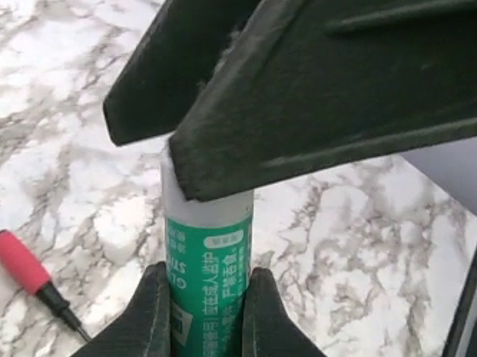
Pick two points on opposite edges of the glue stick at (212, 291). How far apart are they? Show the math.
Real size ≈ 1.6 cm
Endpoints: (171, 291), (245, 291)
Apparent size = 245 − 171 = 74 px
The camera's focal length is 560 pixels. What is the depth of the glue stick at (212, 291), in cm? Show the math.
Distance from the camera = focal length × real size ÷ apparent size = 560 × 1.6 ÷ 74 = 12.1 cm
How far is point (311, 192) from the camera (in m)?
0.654
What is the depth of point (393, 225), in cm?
68.2
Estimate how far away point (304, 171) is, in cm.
10.1
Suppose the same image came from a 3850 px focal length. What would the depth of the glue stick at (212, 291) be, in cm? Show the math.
Distance from the camera = focal length × real size ÷ apparent size = 3850 × 1.6 ÷ 74 = 83.2 cm
